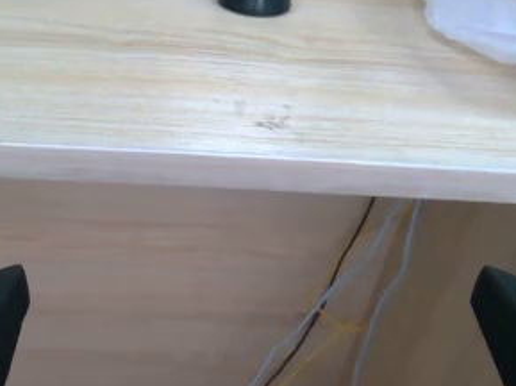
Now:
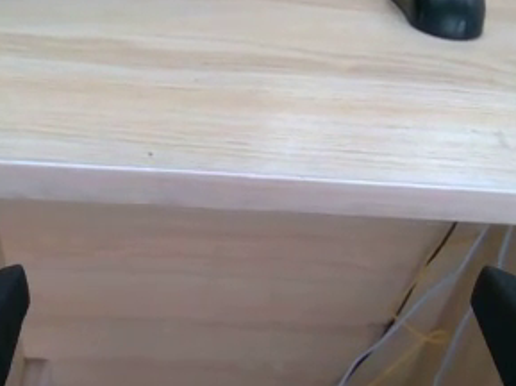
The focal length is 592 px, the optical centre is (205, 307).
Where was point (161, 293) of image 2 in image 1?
[83, 283]
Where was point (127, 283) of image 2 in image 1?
[48, 272]
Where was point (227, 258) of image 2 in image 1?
[144, 247]
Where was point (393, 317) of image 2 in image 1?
[318, 307]
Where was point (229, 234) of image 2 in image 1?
[142, 224]
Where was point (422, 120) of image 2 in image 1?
[171, 89]
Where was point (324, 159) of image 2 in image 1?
[44, 123]
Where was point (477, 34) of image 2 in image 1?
[281, 12]
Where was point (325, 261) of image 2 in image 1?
[242, 251]
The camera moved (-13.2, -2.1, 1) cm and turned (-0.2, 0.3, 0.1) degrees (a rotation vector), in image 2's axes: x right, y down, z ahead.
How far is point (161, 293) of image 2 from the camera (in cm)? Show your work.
Same point in image 1: (83, 283)
Lens distortion: small
Without the rotation = (83, 283) rotated by (0.2, -0.3, -0.1) degrees = (80, 281)
Shift in x = 80 − 161 = -81 px
Pixels from centre = 80 − 205 = -125 px
Depth = (focal length × move right − pixels from centre × move ahead) ÷ shift = (592 × (-13.2) − (-125) × 1) ÷ (-81) = (-7814.4 − (-125)) ÷ (-81) = -7689.4 ÷ (-81) = 94.9 cm
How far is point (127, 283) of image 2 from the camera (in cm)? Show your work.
Same point in image 1: (48, 272)
Lens distortion: small
Without the rotation = (48, 272) rotated by (0.2, -0.3, -0.1) degrees = (45, 270)
Shift in x = 45 − 127 = -82 px
Pixels from centre = 45 − 205 = -160 px
Depth = (focal length × move right − pixels from centre × move ahead) ÷ shift = (592 × (-13.2) − (-160) × 1) ÷ (-82) = (-7814.4 − (-160)) ÷ (-82) = -7654.4 ÷ (-82) = 93.3 cm
